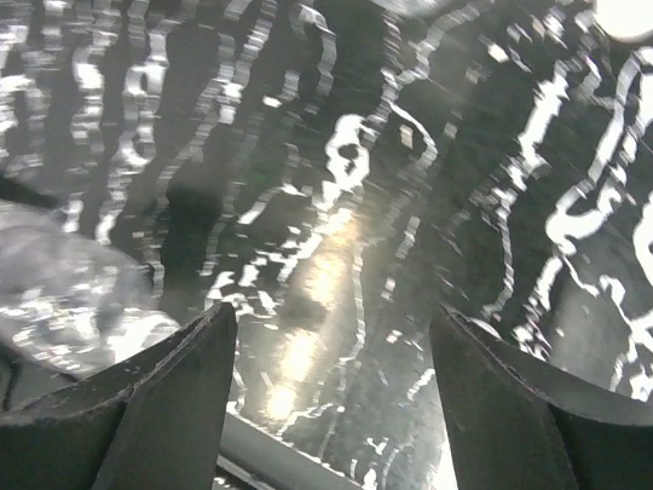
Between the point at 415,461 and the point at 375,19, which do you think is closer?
the point at 415,461

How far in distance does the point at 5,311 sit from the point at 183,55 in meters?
0.202

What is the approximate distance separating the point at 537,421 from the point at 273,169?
253mm

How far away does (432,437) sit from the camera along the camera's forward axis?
261mm

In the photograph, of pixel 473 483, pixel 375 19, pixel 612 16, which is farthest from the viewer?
pixel 375 19

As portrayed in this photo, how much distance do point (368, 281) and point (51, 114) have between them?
0.941 ft

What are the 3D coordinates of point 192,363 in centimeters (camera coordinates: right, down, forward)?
(-3.0, 2.7, 10.7)

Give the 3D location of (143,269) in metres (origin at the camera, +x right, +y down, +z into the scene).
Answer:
(-0.129, 0.017, 0.335)

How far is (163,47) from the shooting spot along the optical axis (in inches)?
13.31

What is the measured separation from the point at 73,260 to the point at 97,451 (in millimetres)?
189

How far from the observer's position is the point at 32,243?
23.2 centimetres

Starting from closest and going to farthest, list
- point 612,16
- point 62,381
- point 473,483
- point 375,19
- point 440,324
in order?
point 473,483, point 440,324, point 612,16, point 375,19, point 62,381

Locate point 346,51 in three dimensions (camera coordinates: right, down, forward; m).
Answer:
(0.012, -0.118, 0.289)

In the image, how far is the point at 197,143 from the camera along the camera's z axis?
1.064 ft

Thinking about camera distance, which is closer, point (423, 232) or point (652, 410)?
point (652, 410)

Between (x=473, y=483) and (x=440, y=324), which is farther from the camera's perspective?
(x=440, y=324)

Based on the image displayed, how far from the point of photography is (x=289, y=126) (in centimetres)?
30.1

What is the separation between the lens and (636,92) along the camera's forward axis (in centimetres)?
23.4

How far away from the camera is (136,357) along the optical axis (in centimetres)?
10.2

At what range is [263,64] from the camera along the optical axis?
0.309 metres

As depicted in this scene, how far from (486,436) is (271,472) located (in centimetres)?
24.2

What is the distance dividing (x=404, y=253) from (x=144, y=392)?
0.205 metres

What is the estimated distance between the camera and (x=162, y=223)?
0.332m
